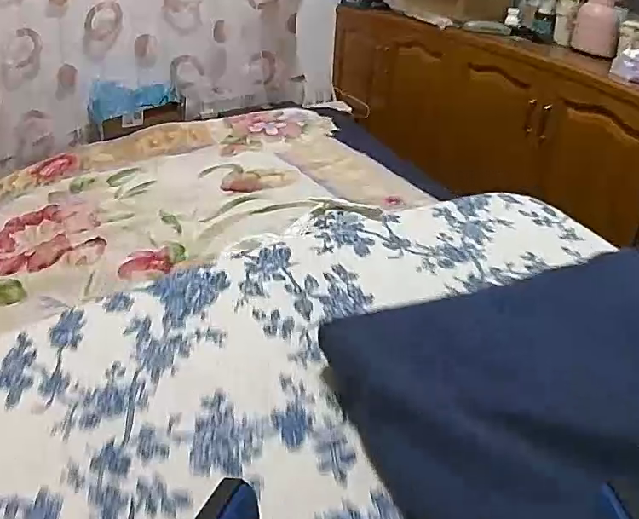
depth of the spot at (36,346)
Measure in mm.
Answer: about 261 millimeters
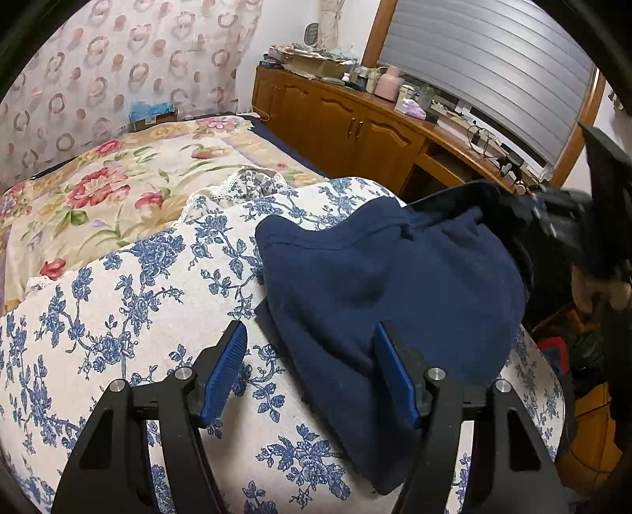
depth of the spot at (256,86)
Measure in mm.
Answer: about 1524 millimeters
